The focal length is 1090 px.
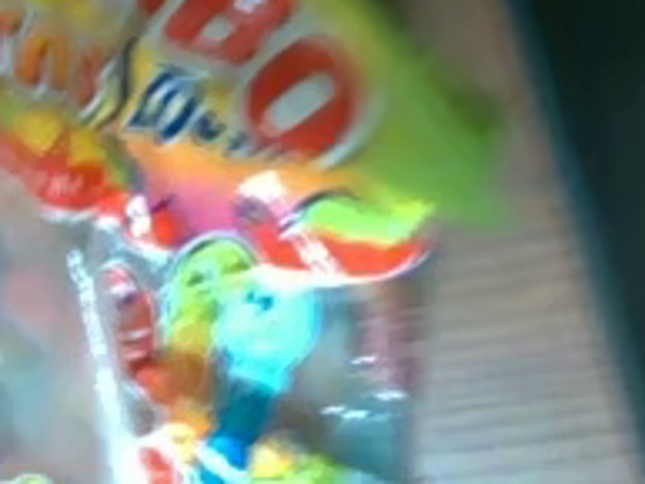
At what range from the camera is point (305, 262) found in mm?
200

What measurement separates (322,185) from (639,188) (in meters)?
0.05

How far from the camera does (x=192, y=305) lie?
0.651 ft

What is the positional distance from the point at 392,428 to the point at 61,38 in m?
0.10

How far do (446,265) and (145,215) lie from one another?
0.07 m

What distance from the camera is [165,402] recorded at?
200mm

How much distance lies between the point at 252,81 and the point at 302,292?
42 mm

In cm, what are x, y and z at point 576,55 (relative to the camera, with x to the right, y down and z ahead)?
(4.5, -3.4, 20.5)

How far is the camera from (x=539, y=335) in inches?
9.14

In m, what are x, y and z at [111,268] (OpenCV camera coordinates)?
(-0.038, 0.005, 0.195)

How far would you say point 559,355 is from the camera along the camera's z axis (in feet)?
0.76

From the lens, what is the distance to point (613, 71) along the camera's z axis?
0.19m

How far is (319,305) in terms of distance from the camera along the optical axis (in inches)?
8.06

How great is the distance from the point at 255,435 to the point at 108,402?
27 millimetres

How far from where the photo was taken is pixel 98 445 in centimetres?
19.9

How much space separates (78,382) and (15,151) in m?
0.04

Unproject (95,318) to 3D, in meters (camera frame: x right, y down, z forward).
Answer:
(-0.042, 0.014, 0.196)

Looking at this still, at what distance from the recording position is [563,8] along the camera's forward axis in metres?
0.20
